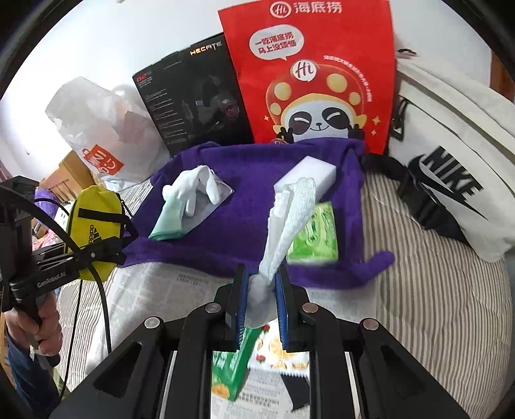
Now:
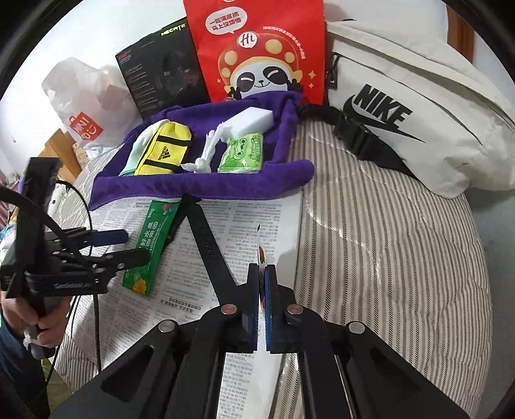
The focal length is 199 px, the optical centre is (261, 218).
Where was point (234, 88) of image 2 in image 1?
[285, 128]
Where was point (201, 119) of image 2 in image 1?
[243, 161]
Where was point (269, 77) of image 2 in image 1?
[328, 120]
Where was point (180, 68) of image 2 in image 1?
[216, 98]
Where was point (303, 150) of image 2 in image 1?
[370, 218]
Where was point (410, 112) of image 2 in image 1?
[481, 188]
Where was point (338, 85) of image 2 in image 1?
[404, 137]
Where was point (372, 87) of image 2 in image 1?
[446, 151]
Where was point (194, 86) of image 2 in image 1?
[234, 121]
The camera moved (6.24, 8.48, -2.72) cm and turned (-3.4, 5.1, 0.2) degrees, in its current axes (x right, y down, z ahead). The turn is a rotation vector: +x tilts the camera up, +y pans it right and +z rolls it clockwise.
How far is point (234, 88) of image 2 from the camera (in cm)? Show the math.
Match in image 1: (285, 128)
Lens distortion: too large to triangulate
Depth by eye: about 31.1 cm
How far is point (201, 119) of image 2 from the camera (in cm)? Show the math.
Match in image 1: (243, 161)
Lens distortion: too large to triangulate
Depth by eye: about 35.4 cm
